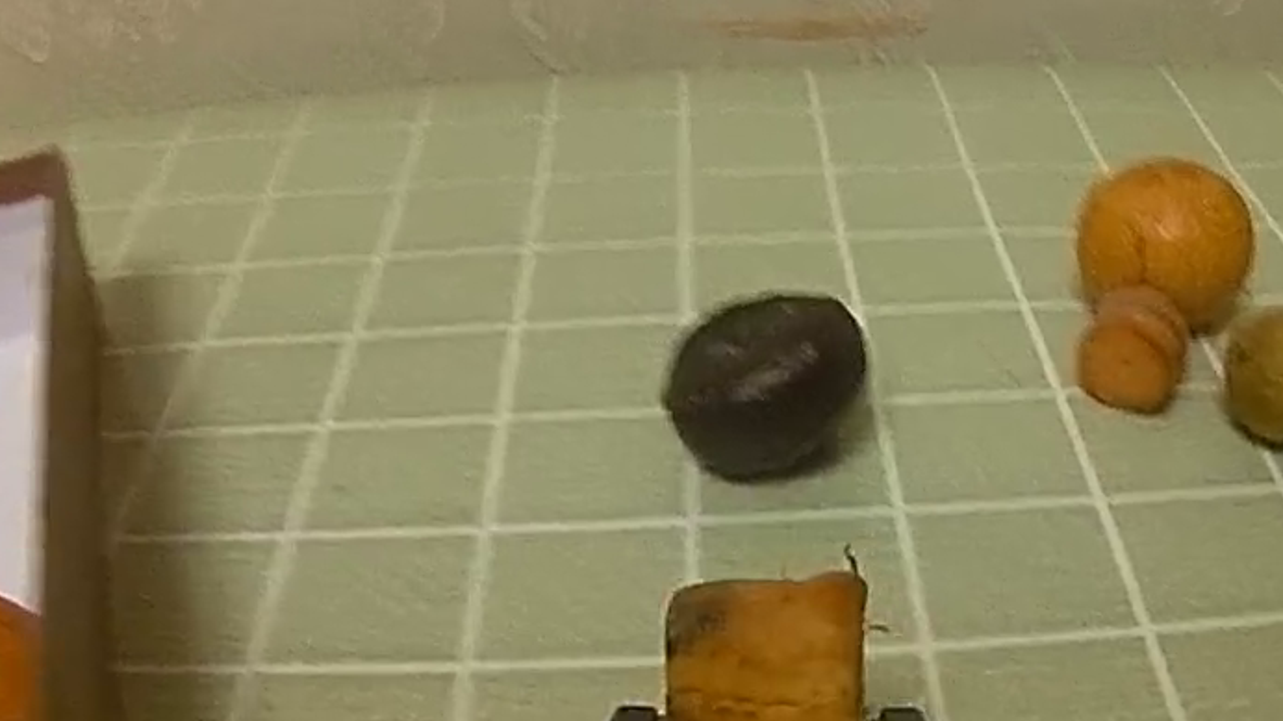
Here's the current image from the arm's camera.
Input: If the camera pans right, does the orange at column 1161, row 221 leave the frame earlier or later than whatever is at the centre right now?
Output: later
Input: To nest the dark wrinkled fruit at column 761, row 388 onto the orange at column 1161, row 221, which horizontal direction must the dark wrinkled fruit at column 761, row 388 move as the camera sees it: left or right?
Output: right
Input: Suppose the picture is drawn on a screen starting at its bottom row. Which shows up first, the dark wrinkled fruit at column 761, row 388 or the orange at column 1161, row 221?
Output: the dark wrinkled fruit
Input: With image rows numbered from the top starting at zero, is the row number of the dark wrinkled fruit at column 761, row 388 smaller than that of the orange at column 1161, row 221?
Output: no
